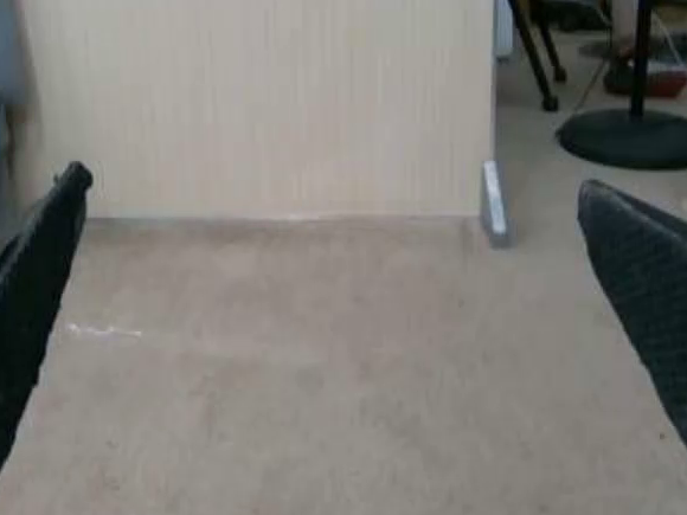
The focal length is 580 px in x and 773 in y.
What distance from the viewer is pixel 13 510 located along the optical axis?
69.3 centimetres

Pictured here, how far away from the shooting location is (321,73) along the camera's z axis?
1.26 metres

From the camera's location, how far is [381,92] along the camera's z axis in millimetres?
1263

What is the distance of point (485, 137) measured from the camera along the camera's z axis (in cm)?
128.0

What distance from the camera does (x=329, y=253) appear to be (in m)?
1.22

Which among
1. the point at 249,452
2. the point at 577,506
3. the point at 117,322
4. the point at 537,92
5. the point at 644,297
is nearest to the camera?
the point at 644,297

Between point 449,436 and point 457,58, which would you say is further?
point 457,58

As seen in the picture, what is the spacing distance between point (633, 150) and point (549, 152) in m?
0.21

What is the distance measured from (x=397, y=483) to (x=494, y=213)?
638 mm

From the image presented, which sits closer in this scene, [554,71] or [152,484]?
[152,484]

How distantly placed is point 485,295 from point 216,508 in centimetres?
58.7

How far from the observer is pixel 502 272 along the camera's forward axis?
114.3 centimetres

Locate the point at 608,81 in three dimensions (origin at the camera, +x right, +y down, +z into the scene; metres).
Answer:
(0.945, -0.479, 2.120)

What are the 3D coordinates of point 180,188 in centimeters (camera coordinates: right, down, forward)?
(-39.6, -12.5, 135.8)

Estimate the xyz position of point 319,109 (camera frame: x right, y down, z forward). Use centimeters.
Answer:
(-5.7, -25.1, 128.1)

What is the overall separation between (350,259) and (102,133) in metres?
0.65

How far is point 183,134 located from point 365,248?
475 mm

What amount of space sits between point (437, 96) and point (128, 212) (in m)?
0.77

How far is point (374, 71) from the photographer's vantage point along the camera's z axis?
1.25m

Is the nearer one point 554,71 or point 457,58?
point 457,58

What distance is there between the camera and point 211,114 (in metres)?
1.30

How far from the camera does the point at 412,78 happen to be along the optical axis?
1251 millimetres

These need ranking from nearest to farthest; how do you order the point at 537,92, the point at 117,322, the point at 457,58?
the point at 117,322
the point at 457,58
the point at 537,92
